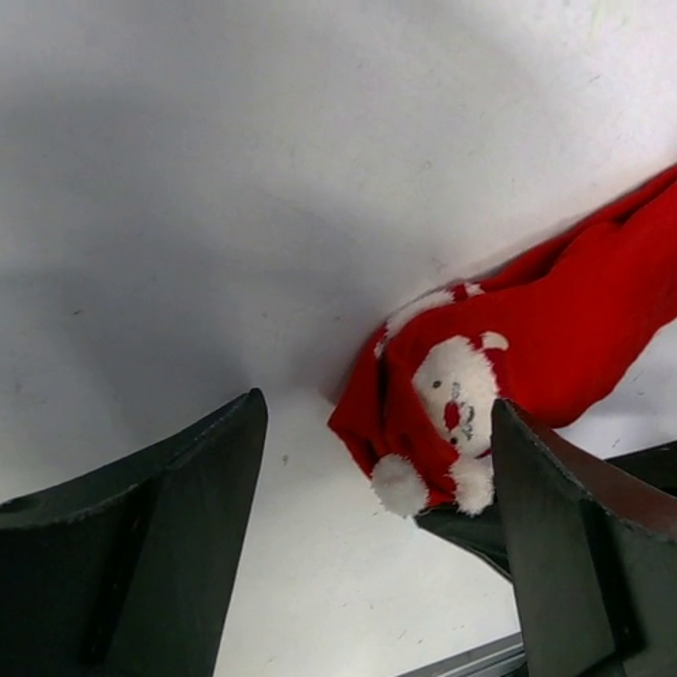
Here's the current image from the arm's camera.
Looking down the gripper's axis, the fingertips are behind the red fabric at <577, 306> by 5.7 cm.
